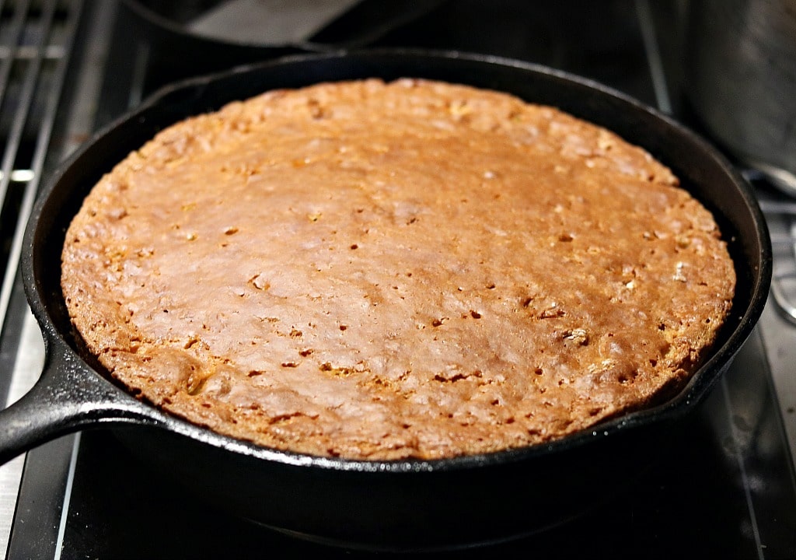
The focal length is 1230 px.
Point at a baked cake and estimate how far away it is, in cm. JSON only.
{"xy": [396, 270], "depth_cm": 46.5}
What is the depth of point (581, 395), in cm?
42.8
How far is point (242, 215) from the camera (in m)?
0.490
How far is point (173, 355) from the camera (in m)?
0.442
